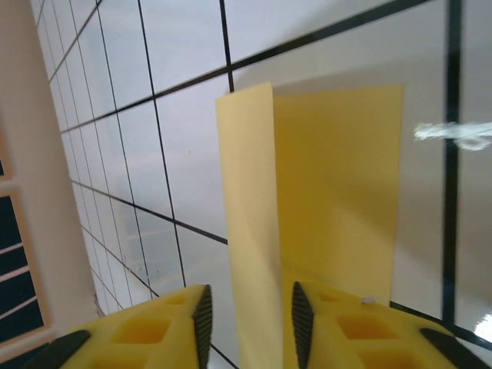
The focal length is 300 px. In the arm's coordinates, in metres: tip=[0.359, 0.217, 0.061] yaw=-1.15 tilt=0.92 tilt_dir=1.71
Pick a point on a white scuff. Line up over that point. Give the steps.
White scuff: at (472, 136)
Spot straight below the gripper: (345, 253)
Gap right in the picture ≈ 0.038 m
Gap up in the picture ≈ 0.048 m
Picture right, in the arm's axes = (cos(yaw), sin(yaw)) = (cos(-1.15), sin(-1.15)) = (0.408, -0.913)
Picture up, in the arm's axes = (-sin(yaw), cos(yaw)) = (0.913, 0.408)
Move = gap right · picture right + gap up · picture up = 0.038 · (0.408, -0.913) + 0.048 · (0.913, 0.408) = (0.059, -0.015) m
New position = tip + move = (0.359, 0.217) + (0.059, -0.015) = (0.418, 0.202) m
Length of the move = √(0.059² + (-0.015)²) = 0.061 m
Already lined up (within 0.02 m)? 0.061 ≥ 0.02, so no
